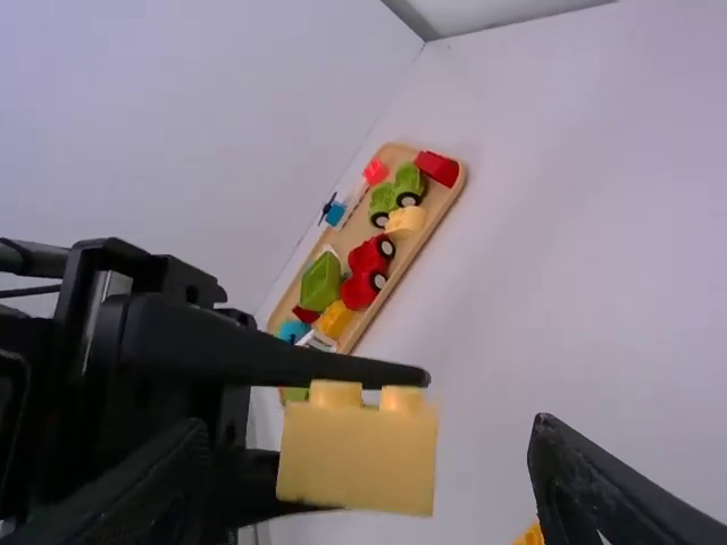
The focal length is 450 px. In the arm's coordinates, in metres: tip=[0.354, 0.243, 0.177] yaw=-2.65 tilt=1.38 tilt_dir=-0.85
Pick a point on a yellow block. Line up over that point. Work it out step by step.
Yellow block: pixel (357, 460)
Where the gripper would land: (368, 441)
Gap right in the image ≈ -0.001 m
Gap up in the image ≈ -0.005 m
Image right, in the arm's axes = (cos(yaw), sin(yaw)) = (cos(-2.65), sin(-2.65)) = (-0.882, -0.472)
Image up, in the arm's axes = (-sin(yaw), cos(yaw)) = (0.472, -0.882)
Move = gap right × image right + gap up × image up = -0.001 × (-0.882, -0.472) + (-0.005) × (0.472, -0.882) = (-0.001, 0.005) m
Target = tip + move = (0.354, 0.243) + (-0.001, 0.005) = (0.353, 0.248) m
Length of the move = √((-0.001)² + 0.005²) = 0.005 m
Already lined up (within 0.02 m)? 0.005 < 0.02, so yes
